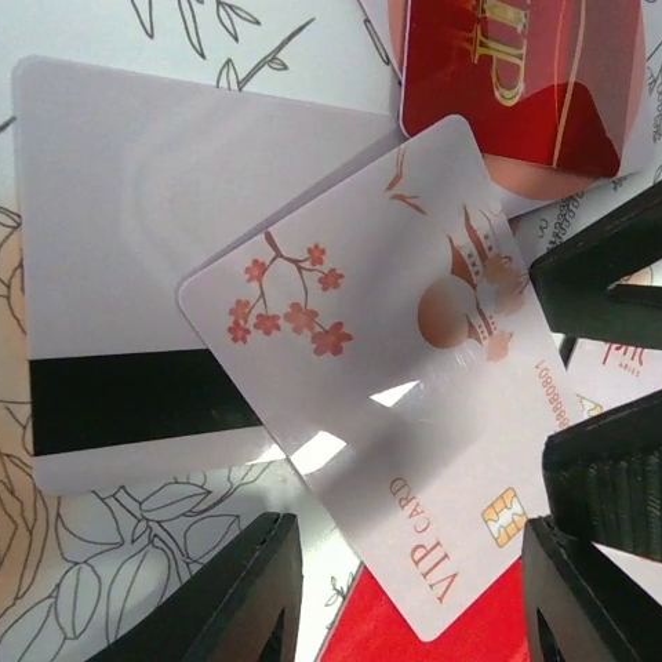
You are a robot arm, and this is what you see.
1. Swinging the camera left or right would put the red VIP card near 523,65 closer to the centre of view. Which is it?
right
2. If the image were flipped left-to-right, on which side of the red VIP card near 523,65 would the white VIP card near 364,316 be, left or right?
right
